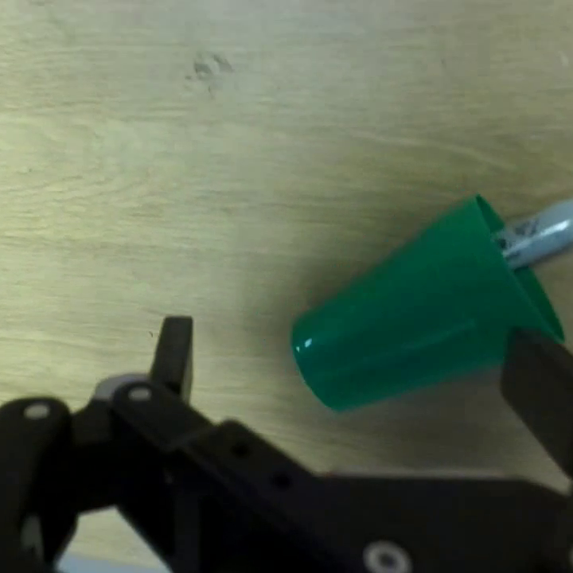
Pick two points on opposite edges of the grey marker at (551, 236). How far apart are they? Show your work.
True size ≈ 2.1 cm
Opposite edges: (541, 211), (559, 253)
Apparent size = sqrt((559 - 541)^2 + (253 - 211)^2) = 46 px
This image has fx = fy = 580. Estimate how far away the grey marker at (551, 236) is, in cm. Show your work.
Depth = focal length * true size / apparent size = 580 * 2.1 / 46 = 26.5 cm
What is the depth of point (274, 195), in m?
0.300
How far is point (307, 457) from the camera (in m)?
0.367
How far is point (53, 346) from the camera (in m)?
0.366
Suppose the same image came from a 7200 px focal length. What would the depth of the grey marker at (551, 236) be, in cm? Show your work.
Depth = focal length * true size / apparent size = 7200 * 2.1 / 46 = 328.7 cm
